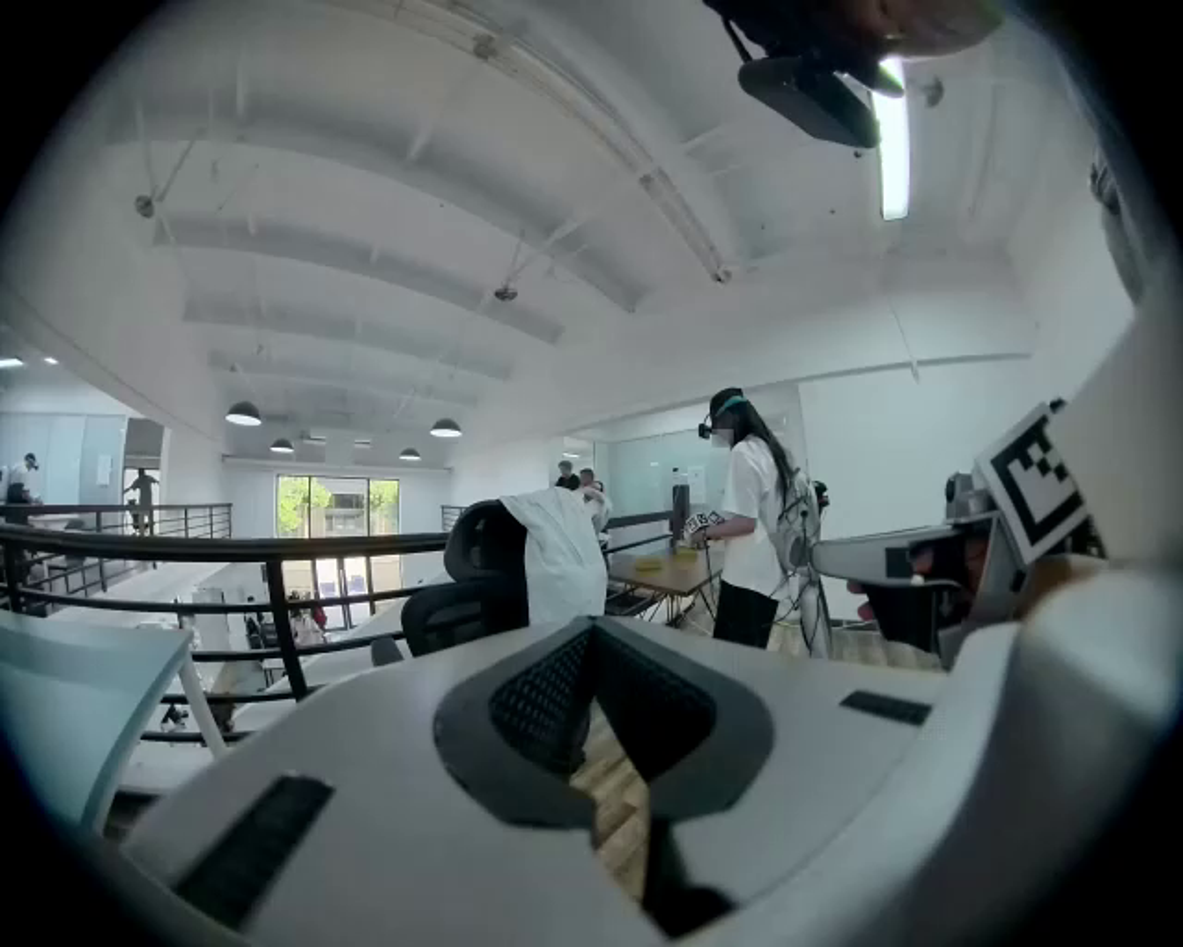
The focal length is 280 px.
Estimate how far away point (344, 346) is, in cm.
345.4
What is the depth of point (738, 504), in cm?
104.5
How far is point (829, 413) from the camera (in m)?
2.415
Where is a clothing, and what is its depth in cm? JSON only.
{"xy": [745, 616], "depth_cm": 104.8}
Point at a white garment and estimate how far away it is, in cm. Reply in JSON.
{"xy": [564, 563], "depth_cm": 46.9}
